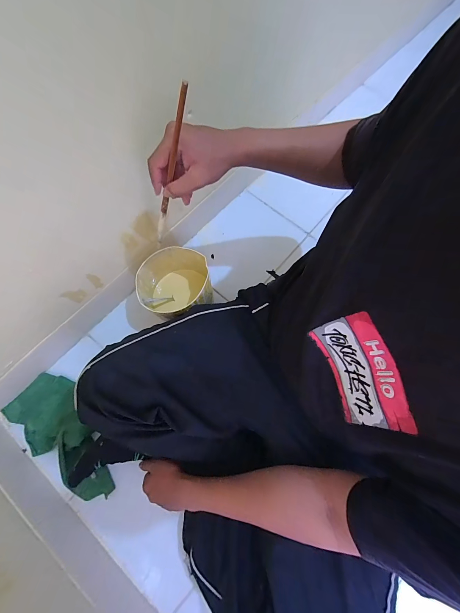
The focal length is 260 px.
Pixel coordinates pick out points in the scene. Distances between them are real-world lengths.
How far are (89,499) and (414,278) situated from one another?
0.701 metres

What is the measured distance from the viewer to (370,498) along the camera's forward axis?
0.954 ft

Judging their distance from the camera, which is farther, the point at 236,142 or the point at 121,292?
the point at 121,292

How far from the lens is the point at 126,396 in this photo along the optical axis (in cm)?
40.7

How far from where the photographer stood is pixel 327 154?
1.222ft

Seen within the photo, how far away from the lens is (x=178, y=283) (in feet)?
2.151

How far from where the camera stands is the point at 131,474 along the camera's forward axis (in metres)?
0.560

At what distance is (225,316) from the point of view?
476 millimetres

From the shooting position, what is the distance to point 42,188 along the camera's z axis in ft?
1.346

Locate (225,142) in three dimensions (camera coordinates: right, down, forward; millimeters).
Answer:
(-7, -224, 353)

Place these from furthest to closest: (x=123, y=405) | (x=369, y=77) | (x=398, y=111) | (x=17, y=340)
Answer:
(x=369, y=77), (x=17, y=340), (x=123, y=405), (x=398, y=111)

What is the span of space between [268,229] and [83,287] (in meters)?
0.490

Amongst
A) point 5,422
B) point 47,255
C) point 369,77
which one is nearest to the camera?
point 47,255

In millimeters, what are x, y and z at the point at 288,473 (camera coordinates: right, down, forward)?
(88, 252, 392)

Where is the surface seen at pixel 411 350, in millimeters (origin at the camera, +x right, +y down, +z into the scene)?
(155, 37, 221)

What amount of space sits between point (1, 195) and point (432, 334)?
0.568 m

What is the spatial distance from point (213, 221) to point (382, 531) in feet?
2.297

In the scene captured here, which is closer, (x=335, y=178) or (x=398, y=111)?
(x=398, y=111)

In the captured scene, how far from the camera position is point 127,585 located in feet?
1.621

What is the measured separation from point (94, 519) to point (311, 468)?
1.514ft

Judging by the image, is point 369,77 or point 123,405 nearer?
point 123,405

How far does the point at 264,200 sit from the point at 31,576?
0.898 metres

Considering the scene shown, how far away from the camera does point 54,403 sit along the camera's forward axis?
57.7 cm
